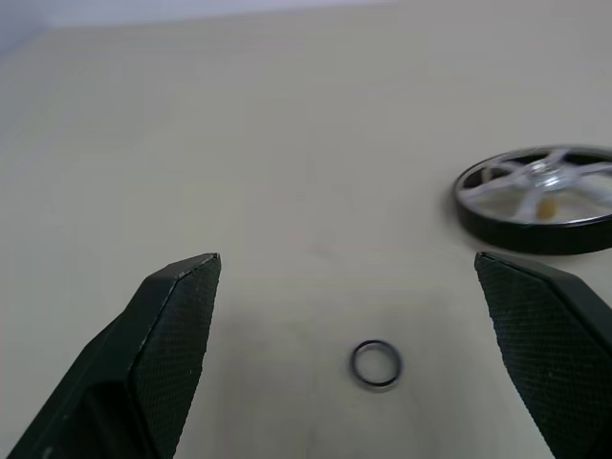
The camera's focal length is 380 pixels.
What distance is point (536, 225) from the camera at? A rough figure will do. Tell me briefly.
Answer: Its depth is about 0.15 metres.
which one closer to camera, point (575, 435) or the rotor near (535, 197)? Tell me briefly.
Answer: Looks like point (575, 435).
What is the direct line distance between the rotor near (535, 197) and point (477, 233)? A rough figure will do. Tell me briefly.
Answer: 0.03 metres
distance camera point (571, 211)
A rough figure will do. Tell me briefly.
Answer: Around 0.16 metres.
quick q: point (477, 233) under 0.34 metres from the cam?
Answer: Yes.
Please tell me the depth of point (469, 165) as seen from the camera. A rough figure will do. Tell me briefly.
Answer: Roughly 0.21 metres from the viewpoint.
